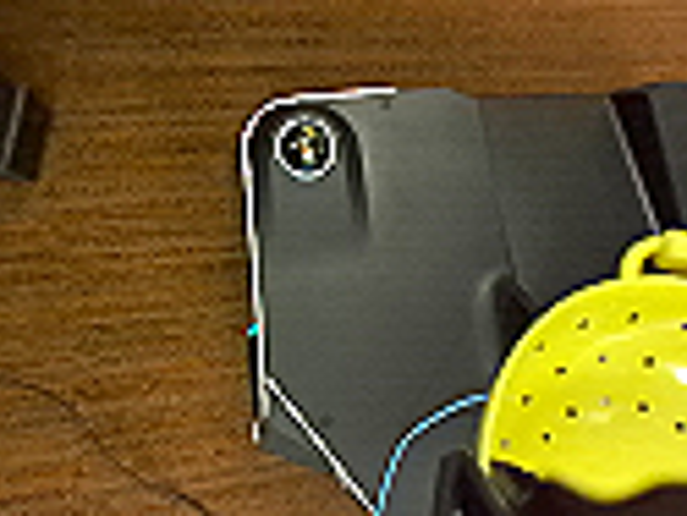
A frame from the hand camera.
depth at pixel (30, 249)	70 centimeters.
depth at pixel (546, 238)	49 centimeters.
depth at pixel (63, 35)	74 centimeters.
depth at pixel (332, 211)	45 centimeters.
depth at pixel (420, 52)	77 centimeters.
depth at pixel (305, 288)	43 centimeters.
